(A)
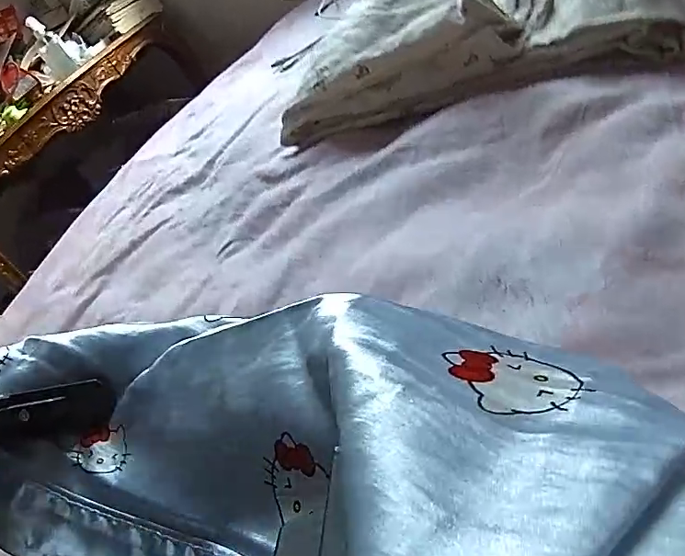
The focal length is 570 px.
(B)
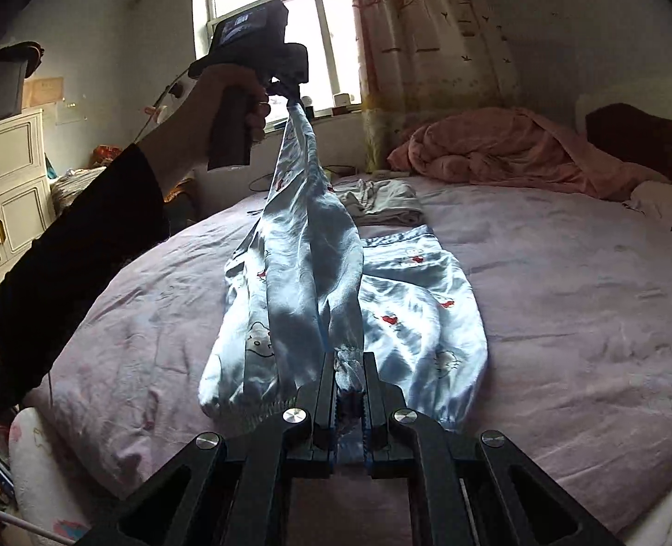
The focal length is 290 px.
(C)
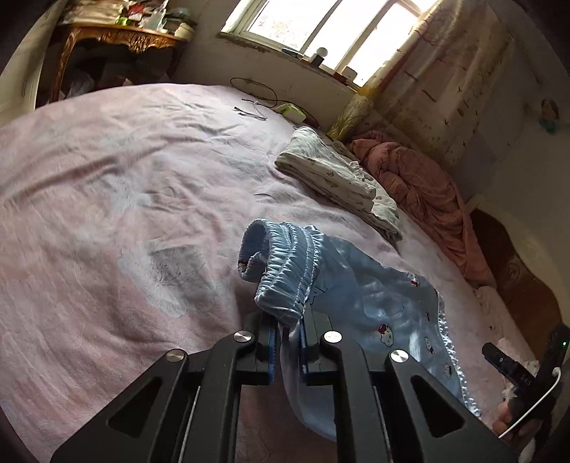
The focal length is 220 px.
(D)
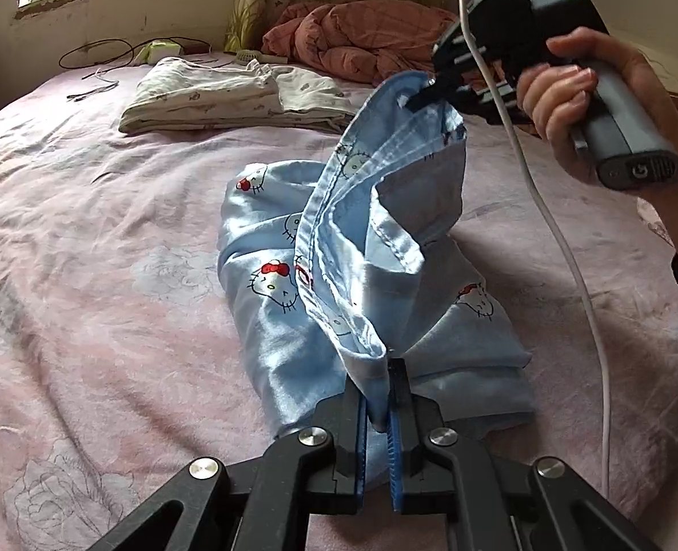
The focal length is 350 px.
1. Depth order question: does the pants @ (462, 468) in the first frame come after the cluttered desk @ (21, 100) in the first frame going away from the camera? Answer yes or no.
no
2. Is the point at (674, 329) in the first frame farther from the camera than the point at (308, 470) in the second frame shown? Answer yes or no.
yes
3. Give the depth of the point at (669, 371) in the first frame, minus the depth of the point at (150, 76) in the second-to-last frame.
-53 centimeters
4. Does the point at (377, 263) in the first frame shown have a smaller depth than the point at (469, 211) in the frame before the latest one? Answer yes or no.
yes
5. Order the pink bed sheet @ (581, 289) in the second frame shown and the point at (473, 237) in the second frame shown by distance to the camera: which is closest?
the pink bed sheet @ (581, 289) in the second frame shown
